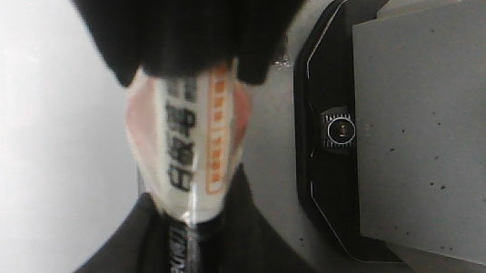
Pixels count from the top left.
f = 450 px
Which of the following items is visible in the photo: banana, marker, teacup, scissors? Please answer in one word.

Marker

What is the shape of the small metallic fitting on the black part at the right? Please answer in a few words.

It is round.

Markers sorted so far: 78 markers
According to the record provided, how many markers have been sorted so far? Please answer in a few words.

78 markers

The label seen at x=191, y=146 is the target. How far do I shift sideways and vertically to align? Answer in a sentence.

Getting the TCP in line with the label seen at x=191, y=146 takes 0.001 metres to the left and 0.036 metres up.

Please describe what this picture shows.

A dark gripper holds a white marker-like object bearing printed Asian characters over a light surface, beside a grey panel and a black part with a round metallic fitting.

